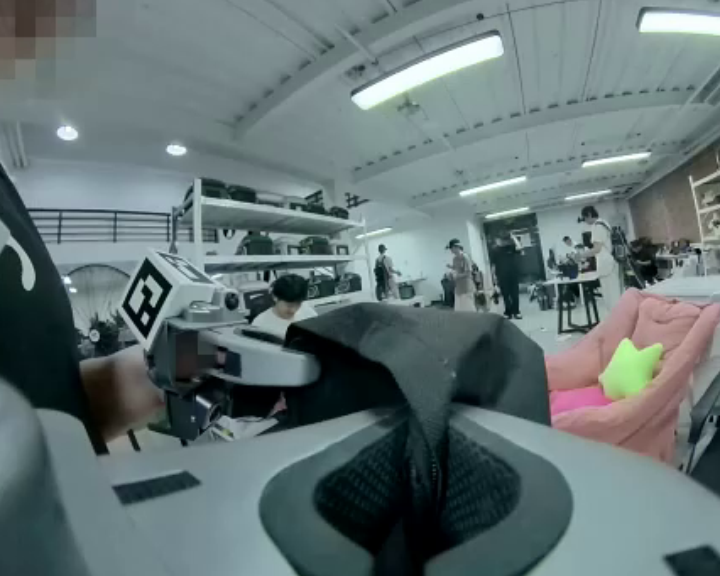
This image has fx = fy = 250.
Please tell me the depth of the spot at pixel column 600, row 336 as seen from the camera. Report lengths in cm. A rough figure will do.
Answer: Approximately 88 cm.
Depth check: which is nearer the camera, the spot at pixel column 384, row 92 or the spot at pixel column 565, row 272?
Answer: The spot at pixel column 384, row 92.
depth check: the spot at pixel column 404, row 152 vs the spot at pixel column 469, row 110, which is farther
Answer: The spot at pixel column 404, row 152.
